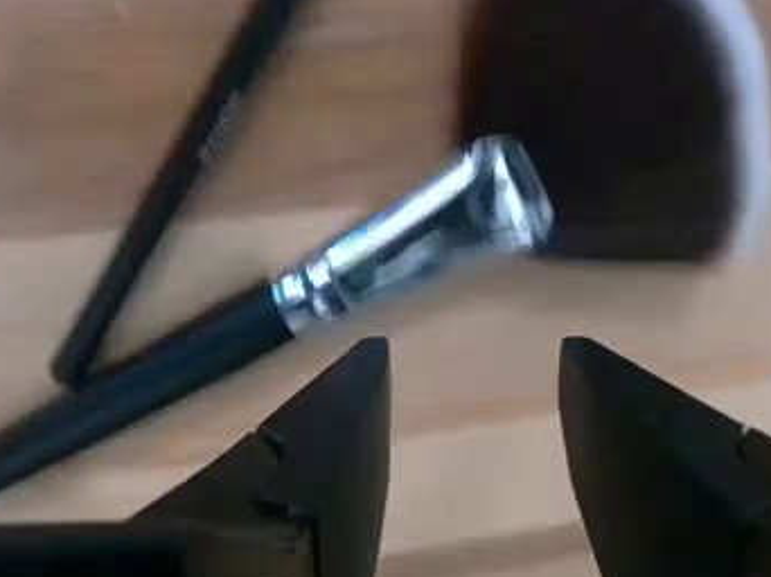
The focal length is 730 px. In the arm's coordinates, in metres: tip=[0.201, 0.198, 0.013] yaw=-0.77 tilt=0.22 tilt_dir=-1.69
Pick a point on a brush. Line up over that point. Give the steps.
Brush: pixel (612, 34)
Going straight down, the gripper lands at: (454, 270)
Offset right in the image ≈ 0.023 m
Offset up in the image ≈ 0.042 m
Image right, in the arm's axes = (cos(yaw), sin(yaw)) = (cos(-0.77), sin(-0.77)) = (0.718, -0.696)
Image up, in the arm's axes = (-sin(yaw), cos(yaw)) = (0.696, 0.718)
Move = offset right × image right + offset up × image up = 0.023 × (0.718, -0.696) + 0.042 × (0.696, 0.718) = (0.046, 0.014) m
Goal = tip + move = (0.201, 0.198) + (0.046, 0.014) = (0.247, 0.212) m
Distance to move = √(0.046² + 0.014²) = 0.048 m
Already lined up (within 0.02 m)? 0.048 ≥ 0.02, so no
